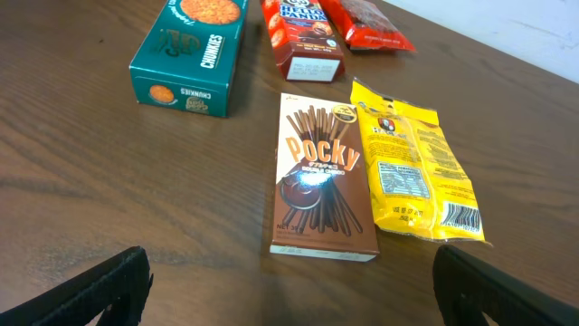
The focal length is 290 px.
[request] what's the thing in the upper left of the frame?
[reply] It's a teal box with a round orange-brown food picture on it.
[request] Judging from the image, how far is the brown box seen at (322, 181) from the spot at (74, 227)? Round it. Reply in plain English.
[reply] Around 7 inches.
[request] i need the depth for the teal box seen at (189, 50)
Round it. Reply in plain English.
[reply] 10 inches, roughly.
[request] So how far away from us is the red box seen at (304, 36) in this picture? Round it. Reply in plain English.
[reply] The red box seen at (304, 36) sits about 12 inches away.
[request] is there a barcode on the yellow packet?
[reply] yes, there is
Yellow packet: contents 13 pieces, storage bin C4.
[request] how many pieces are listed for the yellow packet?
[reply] 13 pieces
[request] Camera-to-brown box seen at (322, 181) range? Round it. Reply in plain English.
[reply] Approximately 9 inches.
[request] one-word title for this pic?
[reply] Snacks
